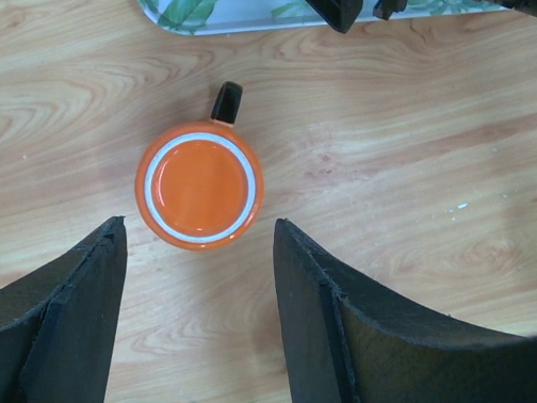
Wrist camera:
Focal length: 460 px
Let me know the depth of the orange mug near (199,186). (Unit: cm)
29.3

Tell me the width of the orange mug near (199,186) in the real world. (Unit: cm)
8.0

